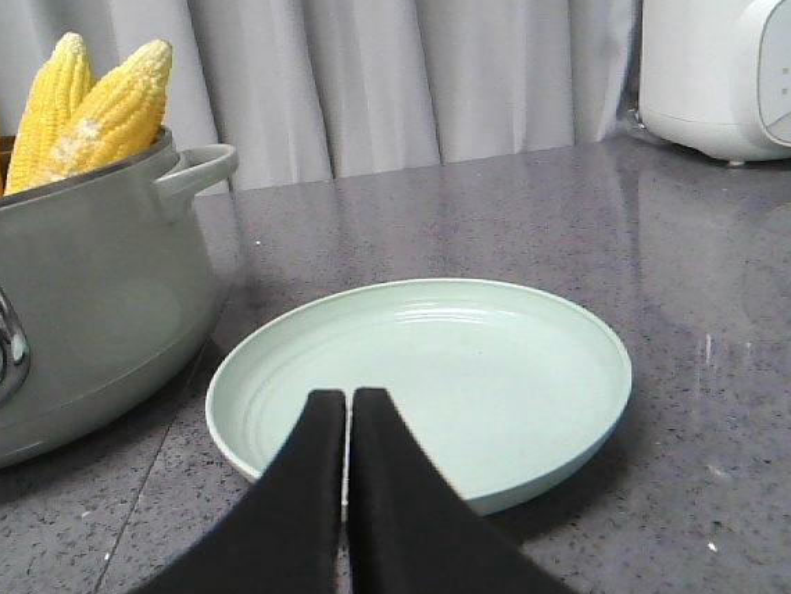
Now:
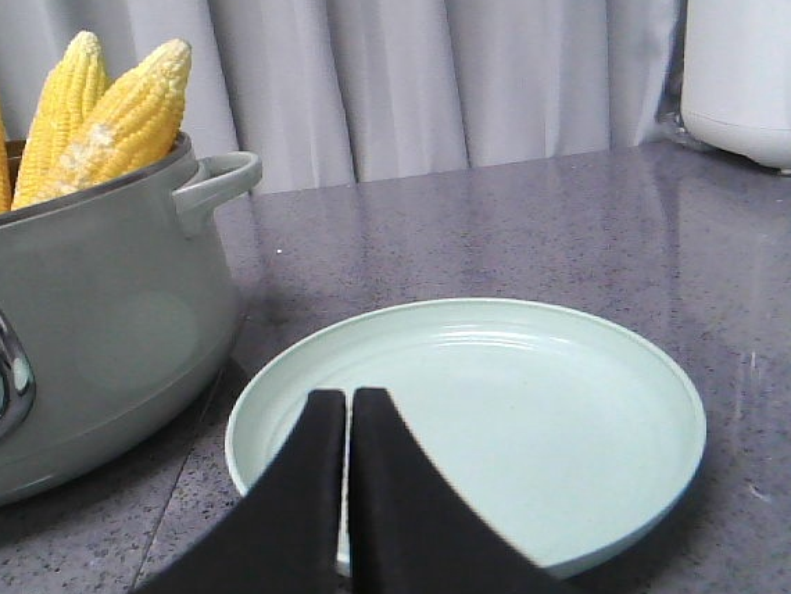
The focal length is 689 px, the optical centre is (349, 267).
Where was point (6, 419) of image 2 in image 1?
[3, 387]
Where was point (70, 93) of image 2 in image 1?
[57, 91]
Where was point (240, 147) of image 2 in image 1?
[220, 142]
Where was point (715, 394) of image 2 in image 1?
[649, 359]
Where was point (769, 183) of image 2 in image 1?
[717, 174]
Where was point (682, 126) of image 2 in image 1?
[640, 123]
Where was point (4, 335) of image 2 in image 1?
[2, 308]
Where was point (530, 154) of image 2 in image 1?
[499, 150]
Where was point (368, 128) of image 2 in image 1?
[344, 126]
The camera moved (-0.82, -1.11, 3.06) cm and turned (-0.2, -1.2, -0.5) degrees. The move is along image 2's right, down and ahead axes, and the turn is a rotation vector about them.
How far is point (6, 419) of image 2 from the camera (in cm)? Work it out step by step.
In image 1: (3, 387)
Lens distortion: small
Corrected for the turn = (3, 387) rotated by (0.2, 1.2, 0.5) degrees = (20, 380)
Shift in y = 380 - 419 = -39 px
Pixels from centre = 380 - 267 = 113 px
Depth = (focal length · move down - pixels from centre · move ahead) / shift = (689 · (-1.11) - 113 · 3.06) / (-39) = (-764.79 - 345.78) / (-39) = -1110.57 / (-39) = 28.5 cm
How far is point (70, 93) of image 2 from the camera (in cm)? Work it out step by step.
In image 1: (57, 91)
Lens distortion: small
Corrected for the turn = (57, 91) rotated by (0.2, 1.2, 0.5) degrees = (75, 87)
Shift in y = 87 - 93 = -6 px, too small to triangulate
Depth by eye ≈ 42.3 cm
